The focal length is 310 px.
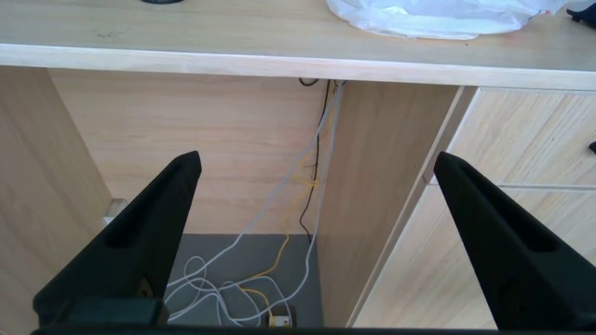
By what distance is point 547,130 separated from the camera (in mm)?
320

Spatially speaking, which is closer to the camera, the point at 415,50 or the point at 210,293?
the point at 415,50

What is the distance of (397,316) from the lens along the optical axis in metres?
0.670

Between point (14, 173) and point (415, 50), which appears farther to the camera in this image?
point (14, 173)

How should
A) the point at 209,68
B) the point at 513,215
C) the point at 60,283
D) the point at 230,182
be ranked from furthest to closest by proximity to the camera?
the point at 230,182 → the point at 209,68 → the point at 513,215 → the point at 60,283

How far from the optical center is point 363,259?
24.31 inches

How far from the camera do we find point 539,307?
7.7 centimetres

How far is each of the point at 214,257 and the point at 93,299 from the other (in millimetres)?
1200

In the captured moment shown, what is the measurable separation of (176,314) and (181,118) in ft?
2.227

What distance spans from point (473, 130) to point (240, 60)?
0.783 ft

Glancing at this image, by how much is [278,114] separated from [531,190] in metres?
0.641

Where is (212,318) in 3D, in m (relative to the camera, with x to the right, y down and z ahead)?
(-0.303, 0.507, 1.049)

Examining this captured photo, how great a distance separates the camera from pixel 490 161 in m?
0.347

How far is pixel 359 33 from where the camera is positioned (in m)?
0.297

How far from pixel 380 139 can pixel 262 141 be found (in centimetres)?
49.3

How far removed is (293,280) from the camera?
1.140 metres

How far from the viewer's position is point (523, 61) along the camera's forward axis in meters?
0.281

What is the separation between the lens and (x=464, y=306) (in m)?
0.644

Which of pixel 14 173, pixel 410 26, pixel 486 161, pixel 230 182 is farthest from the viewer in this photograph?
pixel 230 182

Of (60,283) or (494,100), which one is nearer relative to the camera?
(60,283)

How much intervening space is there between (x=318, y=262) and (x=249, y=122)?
0.604 m

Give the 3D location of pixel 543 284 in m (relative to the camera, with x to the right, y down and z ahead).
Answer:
(0.059, 0.028, 0.075)

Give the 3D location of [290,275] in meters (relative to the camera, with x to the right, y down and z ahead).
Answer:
(-0.041, 0.393, 1.149)
